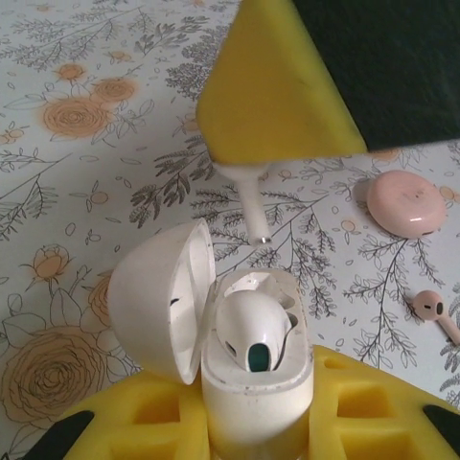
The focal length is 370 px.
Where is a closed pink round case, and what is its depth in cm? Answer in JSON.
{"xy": [408, 203], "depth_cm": 22.5}
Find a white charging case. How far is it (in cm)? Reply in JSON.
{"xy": [257, 383], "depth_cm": 5.9}
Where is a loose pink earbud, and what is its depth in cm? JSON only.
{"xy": [436, 313], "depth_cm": 18.7}
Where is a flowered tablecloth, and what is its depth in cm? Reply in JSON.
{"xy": [28, 192], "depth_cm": 20.5}
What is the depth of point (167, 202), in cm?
21.8
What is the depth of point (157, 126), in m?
0.259
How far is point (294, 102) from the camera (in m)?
0.064
